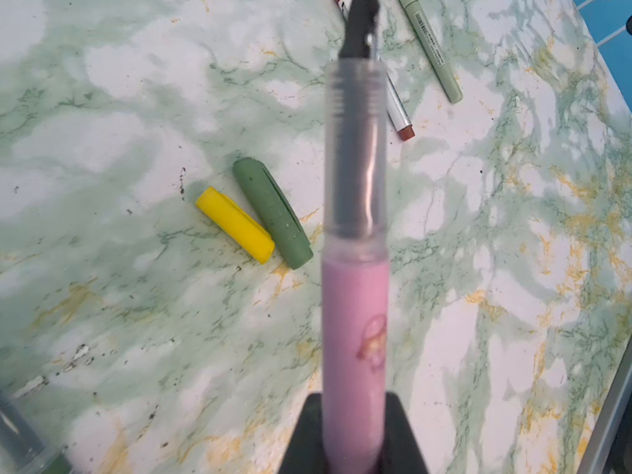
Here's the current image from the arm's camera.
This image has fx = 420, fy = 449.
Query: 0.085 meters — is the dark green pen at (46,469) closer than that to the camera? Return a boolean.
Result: false
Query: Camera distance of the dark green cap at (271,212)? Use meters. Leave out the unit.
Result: 0.211
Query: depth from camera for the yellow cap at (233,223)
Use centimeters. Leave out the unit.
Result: 20.1
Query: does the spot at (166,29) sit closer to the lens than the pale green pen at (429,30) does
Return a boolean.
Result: true
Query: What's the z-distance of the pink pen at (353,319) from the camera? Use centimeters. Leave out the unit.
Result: 7.1
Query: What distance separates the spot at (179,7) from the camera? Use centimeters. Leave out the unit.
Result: 21.5
